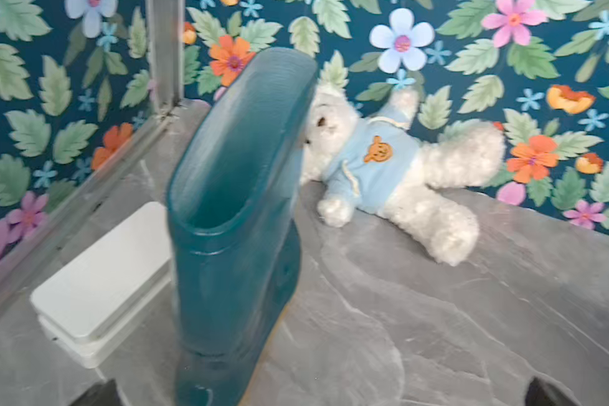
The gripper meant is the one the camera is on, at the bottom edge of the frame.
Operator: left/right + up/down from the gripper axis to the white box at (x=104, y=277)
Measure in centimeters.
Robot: 21cm to the left, then 17cm down
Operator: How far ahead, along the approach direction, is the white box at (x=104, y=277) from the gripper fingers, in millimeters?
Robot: 239mm
